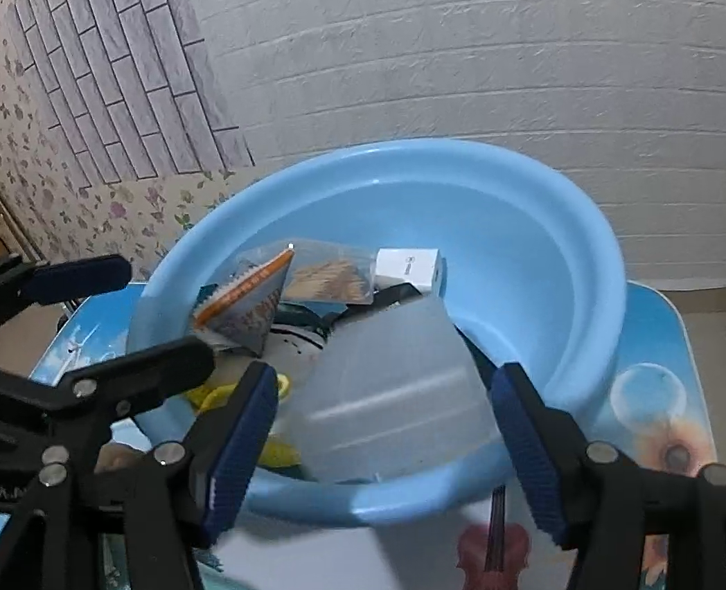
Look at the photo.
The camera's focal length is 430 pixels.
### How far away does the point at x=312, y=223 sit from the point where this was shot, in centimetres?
31.0 cm

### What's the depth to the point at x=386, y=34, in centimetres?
56.8 cm

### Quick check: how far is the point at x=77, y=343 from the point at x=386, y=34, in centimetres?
60.0 cm

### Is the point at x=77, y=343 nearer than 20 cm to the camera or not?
nope

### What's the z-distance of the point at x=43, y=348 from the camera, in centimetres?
132.1 cm

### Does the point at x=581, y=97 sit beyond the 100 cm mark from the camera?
nope

